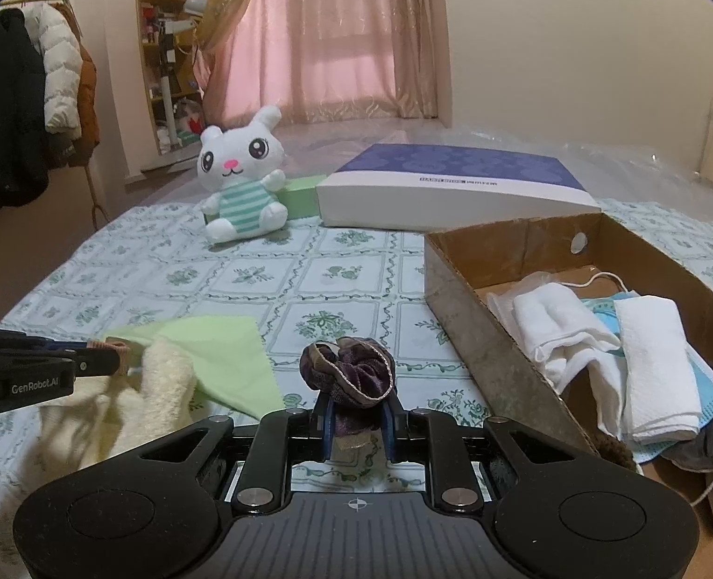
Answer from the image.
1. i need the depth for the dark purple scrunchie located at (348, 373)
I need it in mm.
122 mm
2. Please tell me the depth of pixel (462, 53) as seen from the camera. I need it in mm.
963 mm
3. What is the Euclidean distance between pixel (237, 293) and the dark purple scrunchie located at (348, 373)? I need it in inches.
9.8 in
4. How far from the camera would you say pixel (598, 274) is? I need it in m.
0.301 m
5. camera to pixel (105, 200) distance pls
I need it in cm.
127.8 cm
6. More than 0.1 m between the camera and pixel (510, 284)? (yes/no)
yes
